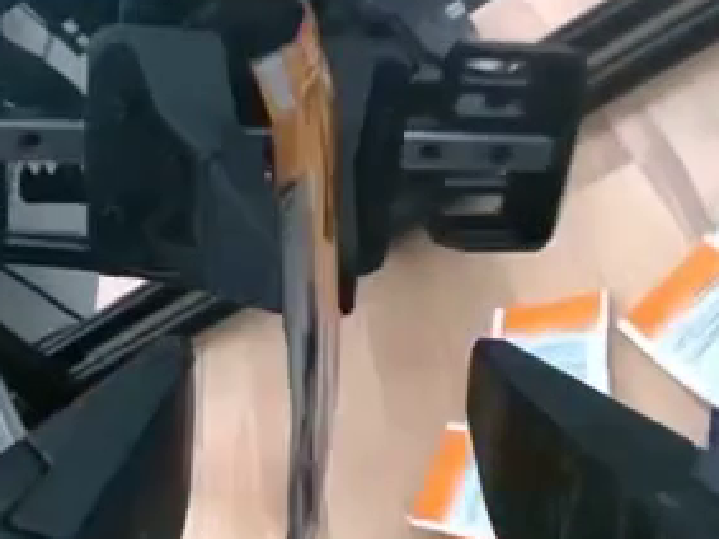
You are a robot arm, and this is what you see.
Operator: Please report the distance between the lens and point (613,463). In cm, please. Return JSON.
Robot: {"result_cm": 7.5}
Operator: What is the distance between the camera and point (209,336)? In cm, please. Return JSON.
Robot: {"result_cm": 63.9}
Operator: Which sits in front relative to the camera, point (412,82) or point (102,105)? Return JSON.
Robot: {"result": "point (102,105)"}
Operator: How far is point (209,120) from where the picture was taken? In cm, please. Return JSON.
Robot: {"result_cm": 16.5}
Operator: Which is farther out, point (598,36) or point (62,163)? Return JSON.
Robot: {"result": "point (598,36)"}
